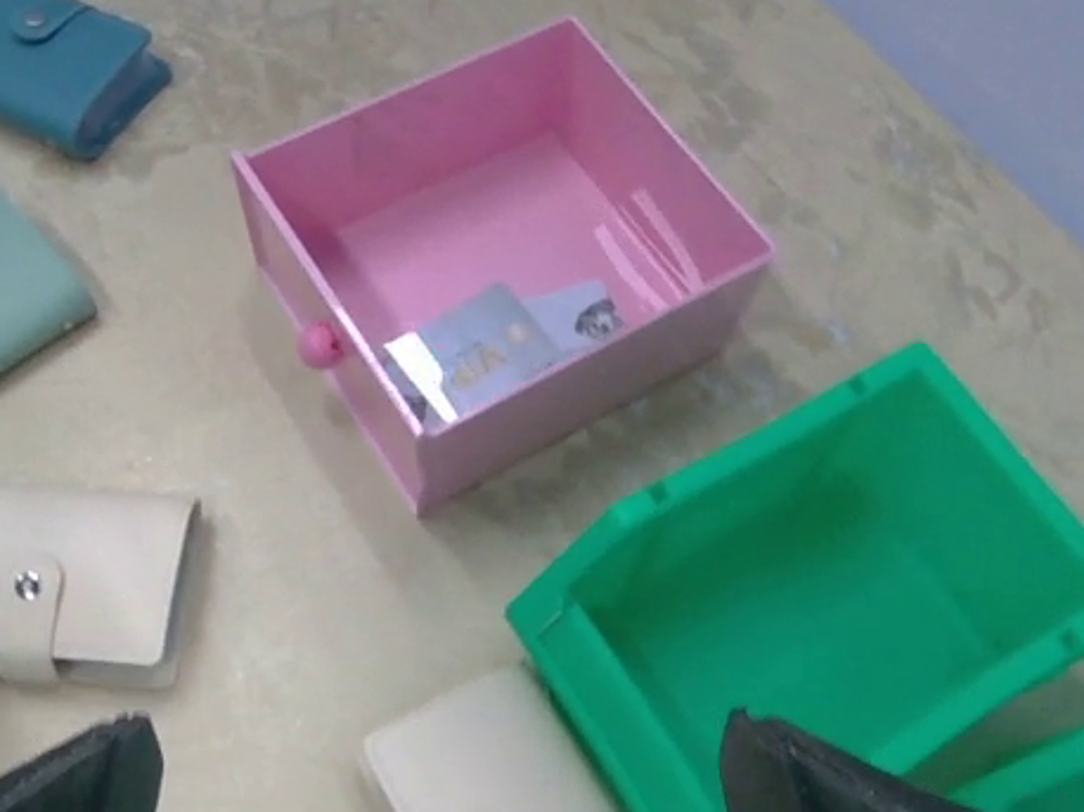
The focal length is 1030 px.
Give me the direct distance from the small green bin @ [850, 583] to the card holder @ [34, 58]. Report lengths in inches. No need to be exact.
18
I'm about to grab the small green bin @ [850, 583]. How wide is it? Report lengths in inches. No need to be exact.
5
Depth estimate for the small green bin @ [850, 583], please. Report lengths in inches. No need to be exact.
17
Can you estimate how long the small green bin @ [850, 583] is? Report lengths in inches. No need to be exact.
7
